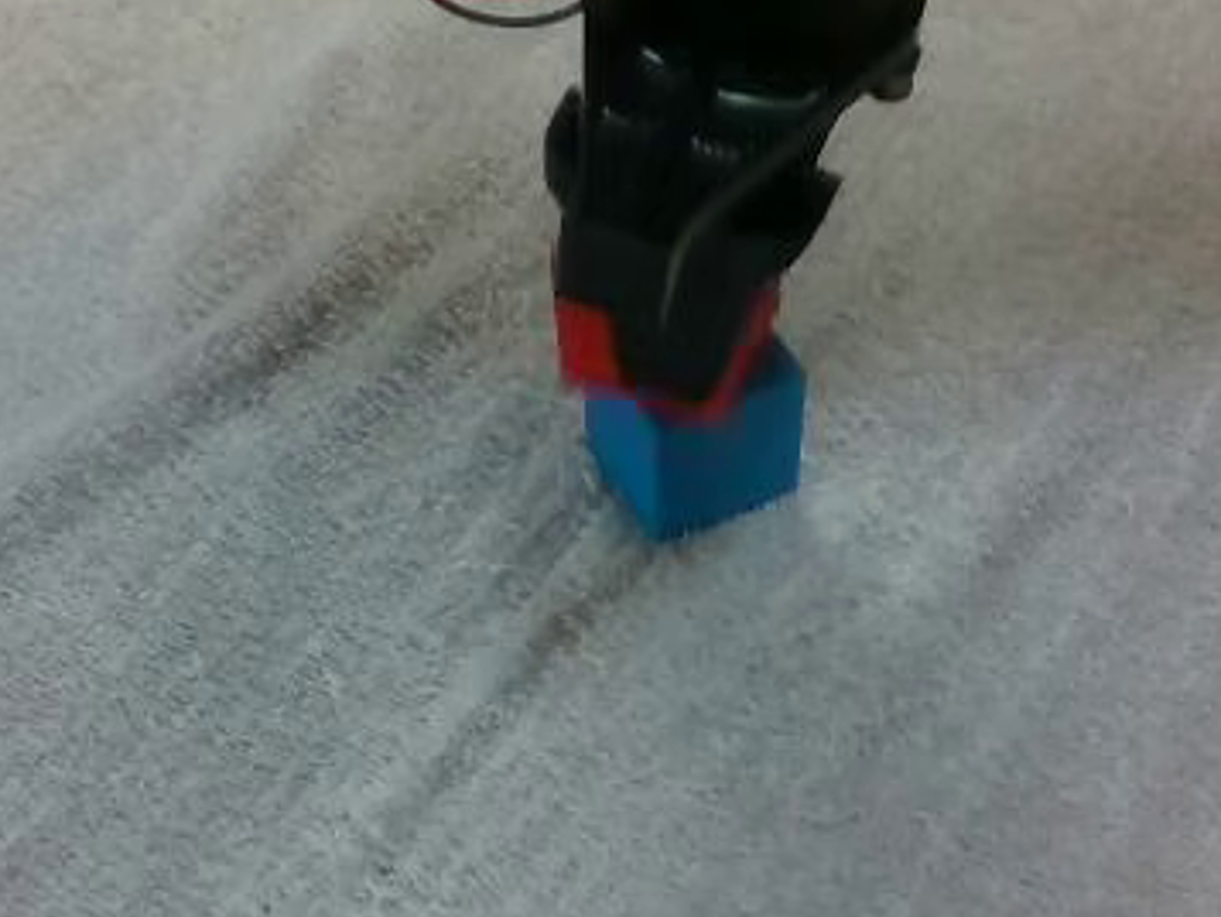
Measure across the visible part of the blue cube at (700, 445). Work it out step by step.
Real size: about 4.6 cm
Edge pixels: (601, 473), (803, 417)
Size in the image = sqrt((803 - 601)^2 + (473 - 417)^2) = 210 px
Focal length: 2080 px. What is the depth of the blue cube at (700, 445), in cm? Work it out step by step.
Depth = focal length * real size / size in the image = 2080 * 4.6 / 210 = 45.6 cm
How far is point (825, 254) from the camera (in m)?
0.518
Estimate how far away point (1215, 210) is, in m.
0.531
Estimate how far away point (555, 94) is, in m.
0.543
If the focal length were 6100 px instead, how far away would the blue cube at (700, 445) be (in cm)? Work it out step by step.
Depth = focal length * real size / size in the image = 6100 * 4.6 / 210 = 133.6 cm
